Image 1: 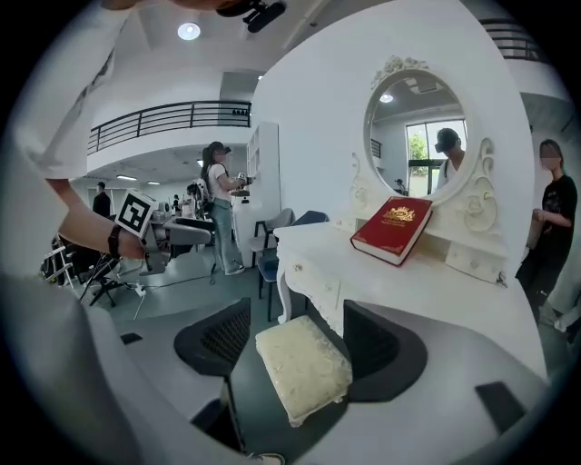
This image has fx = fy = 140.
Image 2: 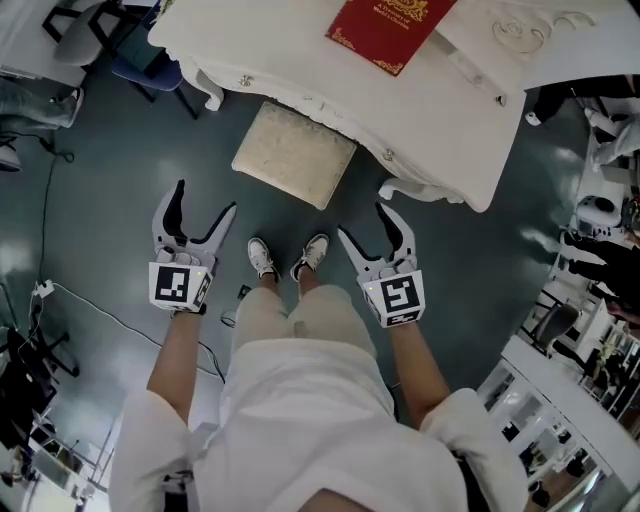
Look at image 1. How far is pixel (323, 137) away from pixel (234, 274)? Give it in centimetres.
175.9 cm
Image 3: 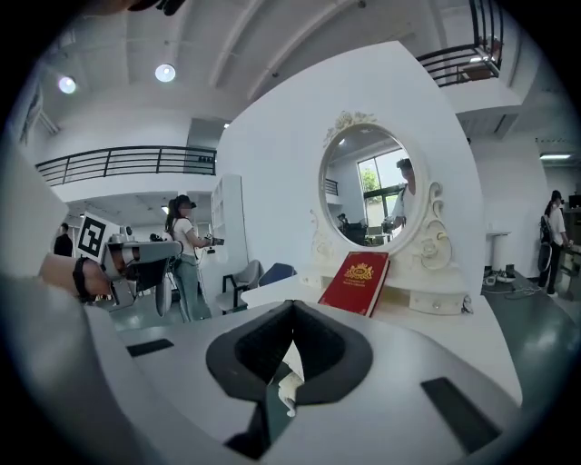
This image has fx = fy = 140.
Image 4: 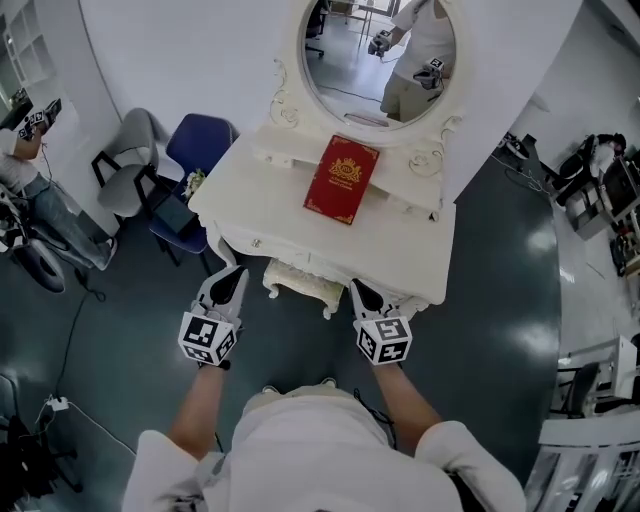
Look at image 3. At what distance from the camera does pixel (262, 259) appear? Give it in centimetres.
141.5 cm
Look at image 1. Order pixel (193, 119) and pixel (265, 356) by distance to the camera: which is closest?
pixel (265, 356)
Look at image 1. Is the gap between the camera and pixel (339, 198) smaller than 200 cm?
yes
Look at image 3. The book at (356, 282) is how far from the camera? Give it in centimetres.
42.0 cm
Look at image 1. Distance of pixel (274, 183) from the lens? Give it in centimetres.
171.8 cm
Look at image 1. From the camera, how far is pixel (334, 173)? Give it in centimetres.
85.1 cm
